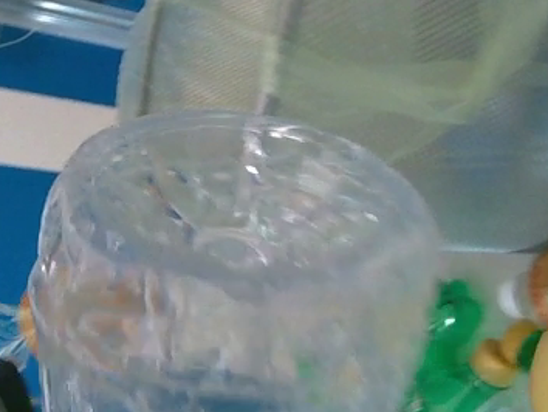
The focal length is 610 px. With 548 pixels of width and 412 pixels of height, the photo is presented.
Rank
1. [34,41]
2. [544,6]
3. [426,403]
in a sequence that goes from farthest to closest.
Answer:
[34,41]
[426,403]
[544,6]

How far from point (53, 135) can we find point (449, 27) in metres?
0.695

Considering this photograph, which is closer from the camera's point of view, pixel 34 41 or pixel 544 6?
pixel 544 6

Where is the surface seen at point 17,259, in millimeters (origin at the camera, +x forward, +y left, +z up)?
(786, 334, -69)

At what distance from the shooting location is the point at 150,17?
0.447 meters

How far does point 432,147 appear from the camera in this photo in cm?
28.5

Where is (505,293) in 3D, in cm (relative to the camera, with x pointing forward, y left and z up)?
(42.9, -15.7, -5.9)

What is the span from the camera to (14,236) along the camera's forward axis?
0.789 m

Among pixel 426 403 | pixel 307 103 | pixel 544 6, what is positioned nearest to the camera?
pixel 307 103

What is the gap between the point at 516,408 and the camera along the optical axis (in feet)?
1.405

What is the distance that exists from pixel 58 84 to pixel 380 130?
710 millimetres

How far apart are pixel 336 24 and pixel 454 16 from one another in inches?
2.54

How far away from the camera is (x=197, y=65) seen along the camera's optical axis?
46.0 cm

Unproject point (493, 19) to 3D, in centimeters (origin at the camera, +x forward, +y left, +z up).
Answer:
(27.1, -9.9, 8.4)

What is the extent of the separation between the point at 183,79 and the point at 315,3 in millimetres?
249

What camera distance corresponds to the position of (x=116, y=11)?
873 millimetres

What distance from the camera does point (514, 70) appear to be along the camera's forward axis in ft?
0.918

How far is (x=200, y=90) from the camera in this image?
460mm

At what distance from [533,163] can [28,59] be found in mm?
734

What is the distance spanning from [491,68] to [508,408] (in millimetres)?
260

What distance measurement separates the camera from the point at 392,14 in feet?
0.762

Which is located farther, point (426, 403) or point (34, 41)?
point (34, 41)
